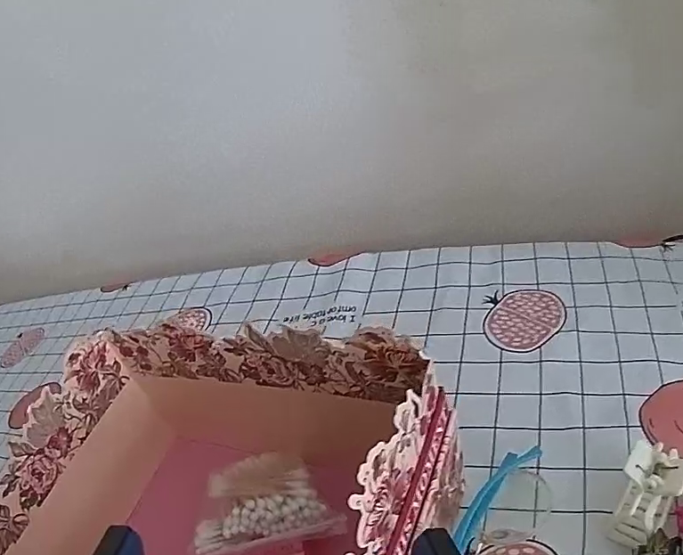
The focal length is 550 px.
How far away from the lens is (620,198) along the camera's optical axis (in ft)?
1.704

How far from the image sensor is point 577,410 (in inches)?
13.63

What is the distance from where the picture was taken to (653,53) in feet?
1.431

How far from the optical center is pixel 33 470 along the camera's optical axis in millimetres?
302

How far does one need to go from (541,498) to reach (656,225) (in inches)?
14.49

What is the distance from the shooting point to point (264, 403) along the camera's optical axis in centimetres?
34.5

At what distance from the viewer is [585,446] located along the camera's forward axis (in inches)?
12.62

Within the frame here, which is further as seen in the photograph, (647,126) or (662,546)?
(647,126)

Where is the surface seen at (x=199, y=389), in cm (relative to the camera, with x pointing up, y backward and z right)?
(-7.7, -36.2, -9.7)

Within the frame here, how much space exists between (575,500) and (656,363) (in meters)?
0.131

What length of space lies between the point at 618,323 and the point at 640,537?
7.37 inches

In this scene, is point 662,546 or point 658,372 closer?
point 662,546

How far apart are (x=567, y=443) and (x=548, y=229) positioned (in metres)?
0.284

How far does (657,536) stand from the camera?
9.48 inches

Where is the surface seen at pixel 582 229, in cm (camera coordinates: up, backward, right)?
(5.9, -54.2, 25.6)

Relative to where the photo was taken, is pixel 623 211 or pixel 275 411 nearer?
pixel 275 411

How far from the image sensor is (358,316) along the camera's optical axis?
50.6cm
